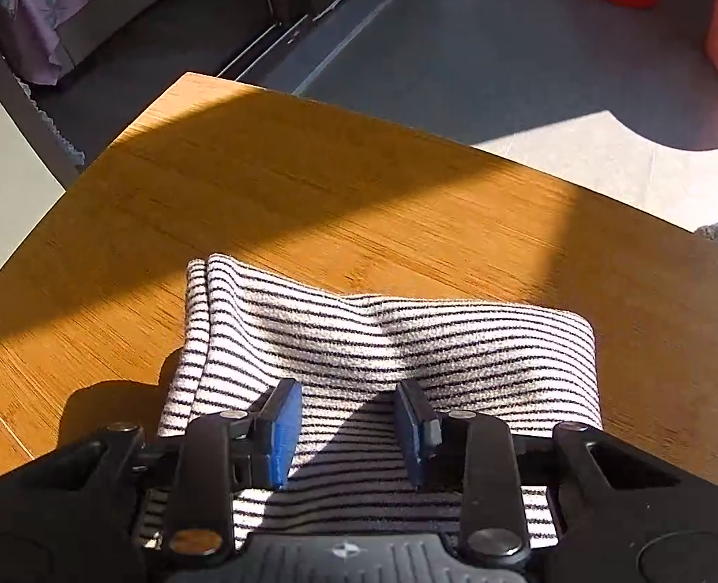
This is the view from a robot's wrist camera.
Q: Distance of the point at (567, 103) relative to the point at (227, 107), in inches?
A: I get 34.9 in.
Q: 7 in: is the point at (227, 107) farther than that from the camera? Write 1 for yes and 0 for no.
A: 1
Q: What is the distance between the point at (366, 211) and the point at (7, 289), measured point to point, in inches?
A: It comes to 8.8 in.
